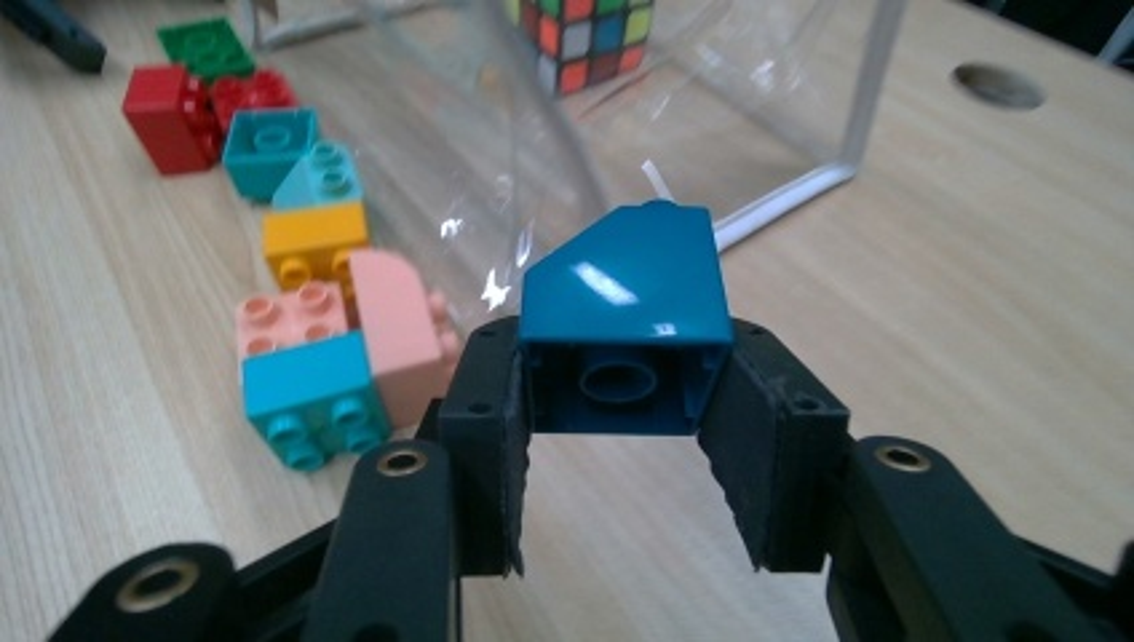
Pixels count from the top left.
### Determine the physical width of the blue block at (314, 407). Answer in a sentence.
A gripper closing on the blue block at (314, 407) needs an opening of about 31 mm.

